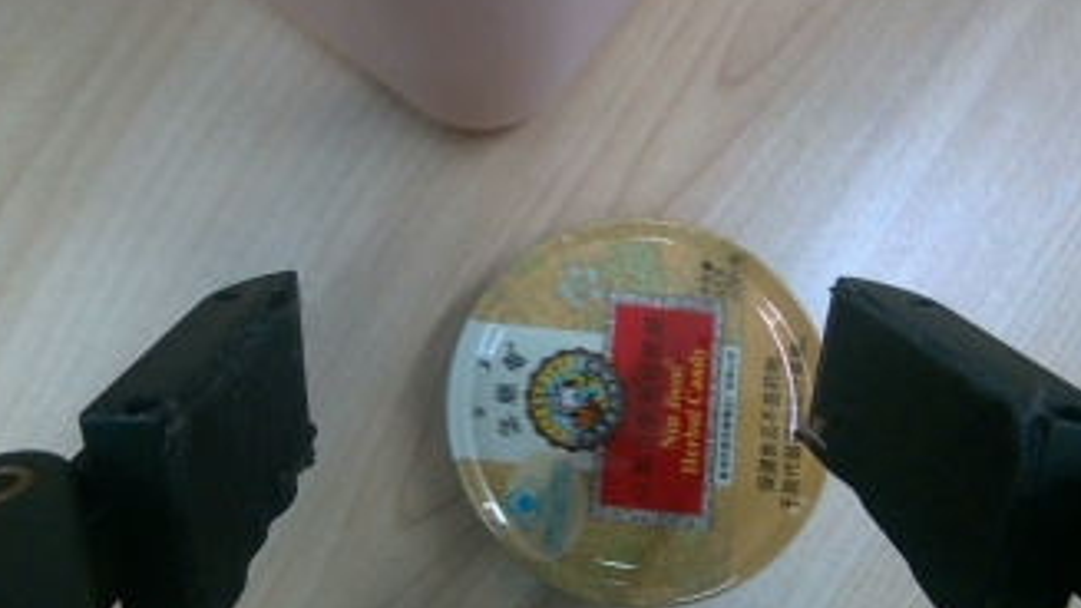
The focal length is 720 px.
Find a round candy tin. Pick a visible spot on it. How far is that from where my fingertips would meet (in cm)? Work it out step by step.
Where the fingertips would meet: pixel (557, 345), depth ~ 11.4 cm
Round candy tin: pixel (639, 411), depth ~ 12.9 cm
Forward = object depth - fingertip depth = 12.9 - 11.4 = 1.5 cm
Right of the fingertips ~ 1.6 cm
Down from the fingertips ~ 1.3 cm
Total distance = sqrt(forward**2 + right**2 + down**2) = sqrt(1.5**2 + 1.6**2 + 1.3**2) = 2.5 cm
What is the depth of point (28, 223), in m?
0.16
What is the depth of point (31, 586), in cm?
5.3
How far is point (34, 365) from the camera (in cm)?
15.9
